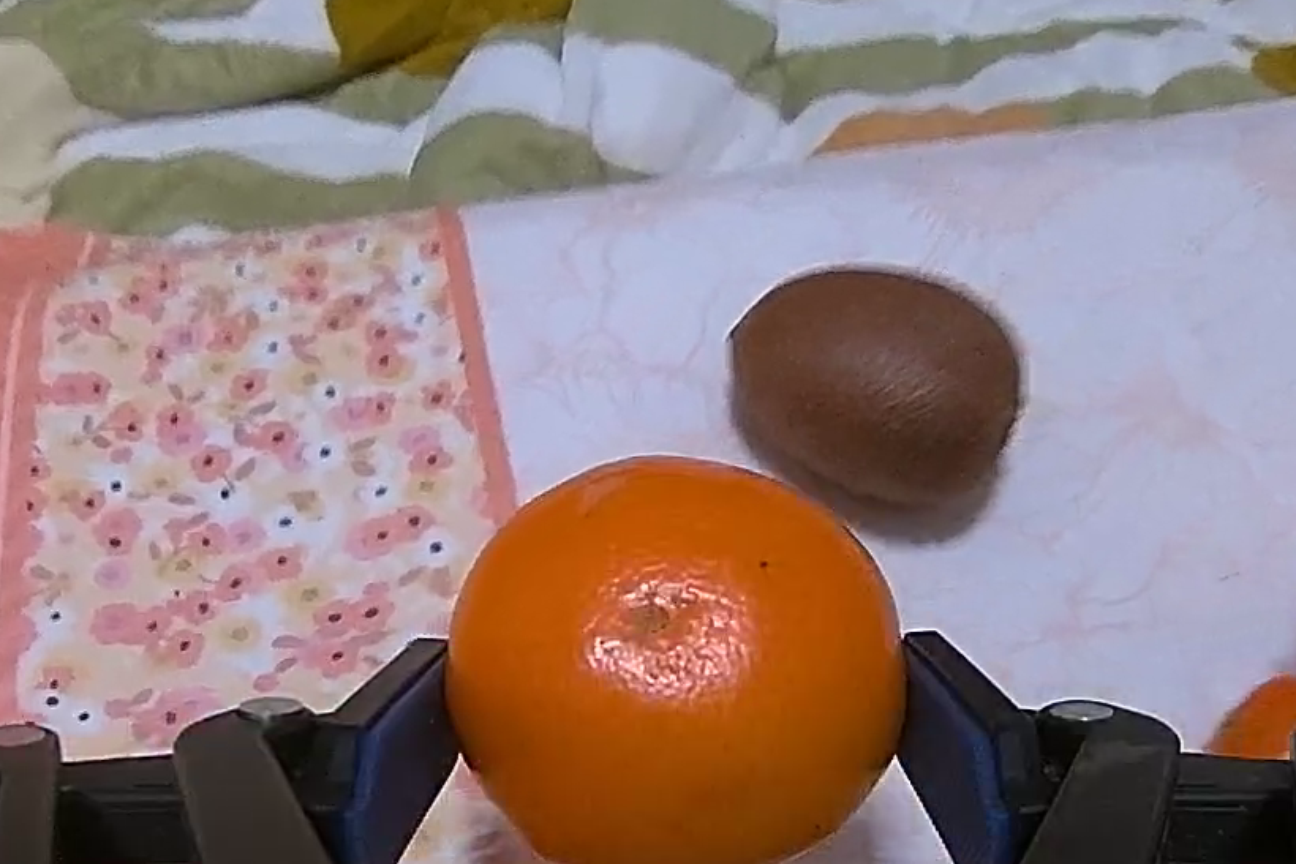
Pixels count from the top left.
[request] To slide the brown kiwi to the nearest side edge of the photo, which way should it move, left or right?
A) right B) left
[reply] A
[request] Should a planner that only sees the left half of the picture be able to grasp the brown kiwi?
A) no B) yes
[reply] A
